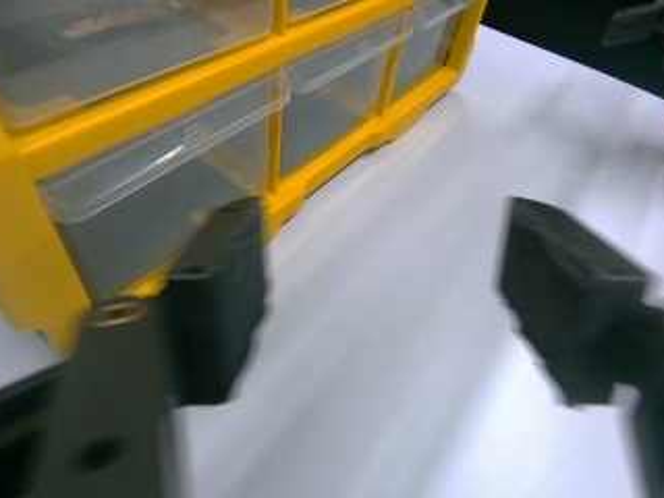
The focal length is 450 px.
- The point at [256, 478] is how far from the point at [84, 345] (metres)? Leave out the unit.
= 0.150
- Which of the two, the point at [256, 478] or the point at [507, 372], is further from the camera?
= point at [507, 372]
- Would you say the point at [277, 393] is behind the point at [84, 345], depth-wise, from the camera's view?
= yes
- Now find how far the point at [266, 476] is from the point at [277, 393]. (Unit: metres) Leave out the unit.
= 0.037
